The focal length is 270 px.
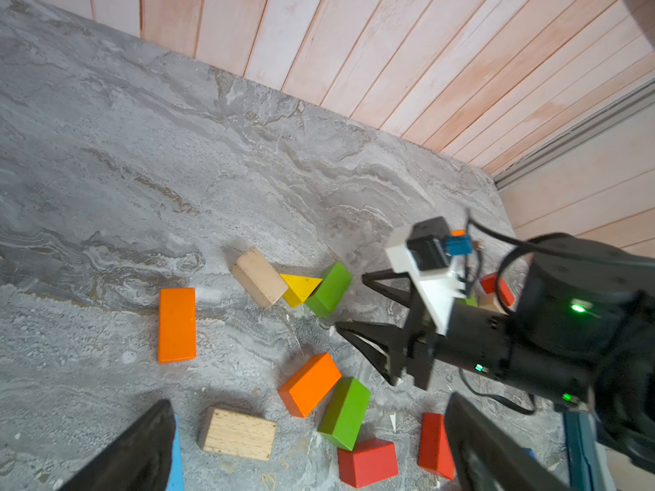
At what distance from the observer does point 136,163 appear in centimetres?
28.6

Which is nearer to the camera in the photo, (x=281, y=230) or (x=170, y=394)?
(x=170, y=394)

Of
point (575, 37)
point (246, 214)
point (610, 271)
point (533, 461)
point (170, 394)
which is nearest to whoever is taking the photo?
point (533, 461)

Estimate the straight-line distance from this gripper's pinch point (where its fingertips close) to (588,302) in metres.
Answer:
0.19

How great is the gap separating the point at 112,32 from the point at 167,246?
10.84 inches

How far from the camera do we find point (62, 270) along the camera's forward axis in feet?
0.72

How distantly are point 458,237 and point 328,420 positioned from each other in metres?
0.21

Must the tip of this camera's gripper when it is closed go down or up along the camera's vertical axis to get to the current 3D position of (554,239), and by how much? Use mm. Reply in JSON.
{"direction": "up", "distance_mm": 56}

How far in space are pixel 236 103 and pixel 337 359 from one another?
1.163ft

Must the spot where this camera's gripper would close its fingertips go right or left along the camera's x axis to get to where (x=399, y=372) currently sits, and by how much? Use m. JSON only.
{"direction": "right", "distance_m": 0.070}

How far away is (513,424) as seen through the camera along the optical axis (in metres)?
0.46

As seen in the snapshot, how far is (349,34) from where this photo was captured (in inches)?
16.05

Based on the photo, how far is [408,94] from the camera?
0.52 metres

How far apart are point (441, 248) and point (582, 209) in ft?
2.29

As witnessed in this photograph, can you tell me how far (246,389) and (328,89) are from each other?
443 millimetres

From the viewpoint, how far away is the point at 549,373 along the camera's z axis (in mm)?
214

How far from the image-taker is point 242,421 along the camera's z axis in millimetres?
230

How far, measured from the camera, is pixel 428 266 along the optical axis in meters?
0.23

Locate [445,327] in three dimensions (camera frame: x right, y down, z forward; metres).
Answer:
(0.102, 0.068, 0.249)

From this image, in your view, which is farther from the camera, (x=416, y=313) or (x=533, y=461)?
(x=416, y=313)

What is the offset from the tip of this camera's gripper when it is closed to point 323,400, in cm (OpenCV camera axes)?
(0.1, 10.9, 20.9)

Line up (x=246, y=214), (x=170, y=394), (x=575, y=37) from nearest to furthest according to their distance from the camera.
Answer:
(x=170, y=394)
(x=246, y=214)
(x=575, y=37)

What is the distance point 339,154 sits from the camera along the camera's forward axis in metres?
0.47

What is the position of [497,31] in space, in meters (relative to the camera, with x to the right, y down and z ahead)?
(0.262, -0.313, 0.454)

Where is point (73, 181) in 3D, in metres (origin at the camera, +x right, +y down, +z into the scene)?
(-0.244, -0.057, 0.247)

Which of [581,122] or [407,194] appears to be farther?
[581,122]

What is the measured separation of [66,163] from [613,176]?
971 mm
